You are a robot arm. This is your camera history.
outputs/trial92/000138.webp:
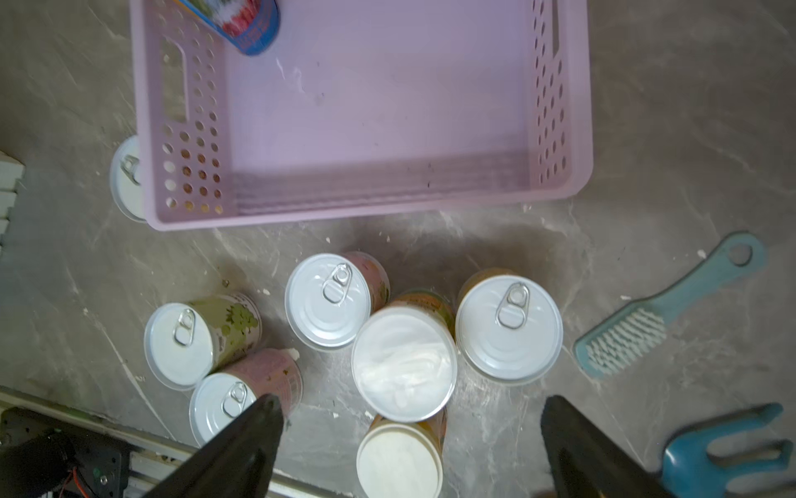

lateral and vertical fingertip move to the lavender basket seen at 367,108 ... Left by 4.1 centimetres, up by 8.1 centimetres
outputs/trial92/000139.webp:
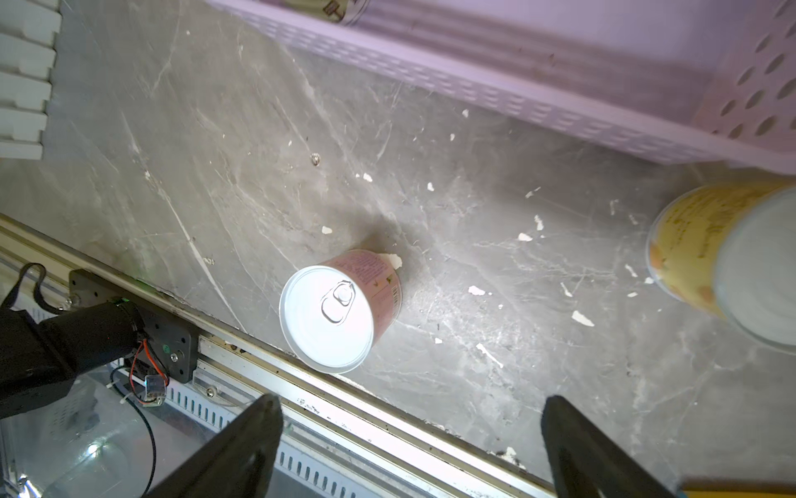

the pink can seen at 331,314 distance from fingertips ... 11.9 centimetres
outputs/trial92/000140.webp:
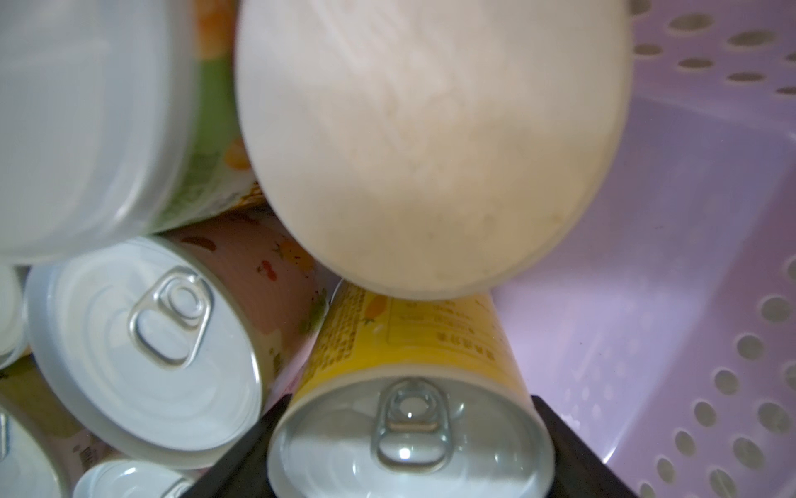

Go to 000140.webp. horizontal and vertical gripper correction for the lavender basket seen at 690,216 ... Right by 11.4 centimetres, up by 4.9 centimetres
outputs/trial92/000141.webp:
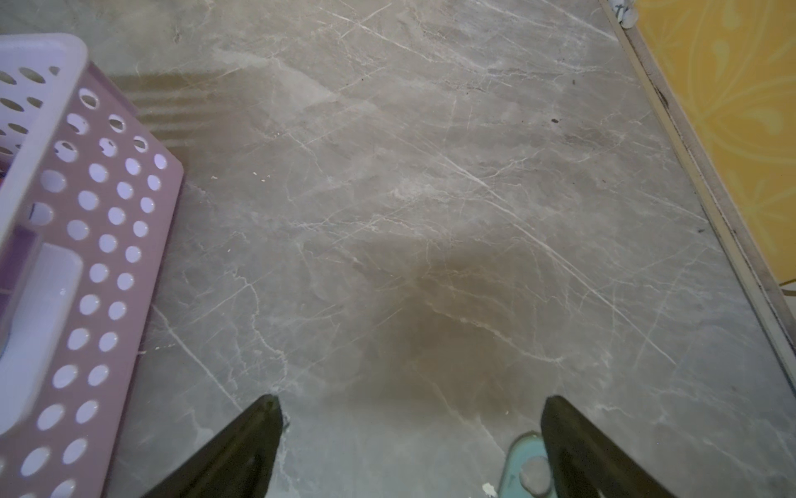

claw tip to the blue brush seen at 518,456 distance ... 9.7 centimetres
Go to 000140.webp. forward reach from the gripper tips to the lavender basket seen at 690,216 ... 4.4 centimetres
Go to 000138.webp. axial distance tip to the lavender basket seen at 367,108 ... 25.1 centimetres
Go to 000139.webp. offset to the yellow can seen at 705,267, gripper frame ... Right by 14.8 centimetres, up by 1.9 centimetres, forward by 5.9 centimetres
